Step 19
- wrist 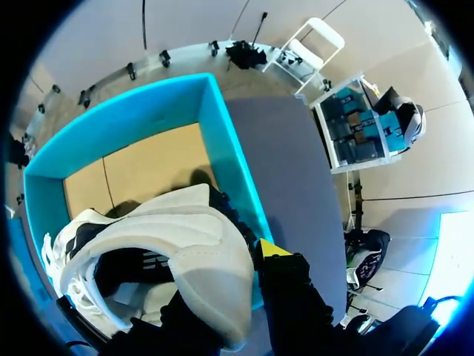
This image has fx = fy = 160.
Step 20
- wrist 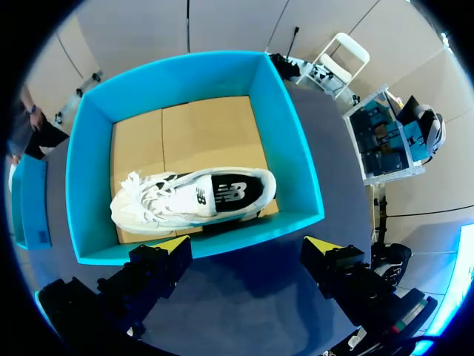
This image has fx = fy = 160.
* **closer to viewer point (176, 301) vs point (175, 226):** point (175, 226)
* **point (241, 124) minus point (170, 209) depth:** 13.9 cm
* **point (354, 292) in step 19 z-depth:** 122.2 cm
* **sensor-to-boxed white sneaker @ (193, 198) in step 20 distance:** 19.0 cm
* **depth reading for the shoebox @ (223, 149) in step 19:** 19.3 cm
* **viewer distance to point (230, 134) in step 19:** 16.0 cm
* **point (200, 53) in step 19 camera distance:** 110.3 cm
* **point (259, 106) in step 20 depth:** 30.0 cm
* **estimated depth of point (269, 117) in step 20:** 27.1 cm
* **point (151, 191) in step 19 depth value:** 23.9 cm
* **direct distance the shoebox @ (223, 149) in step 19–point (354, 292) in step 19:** 221.5 cm
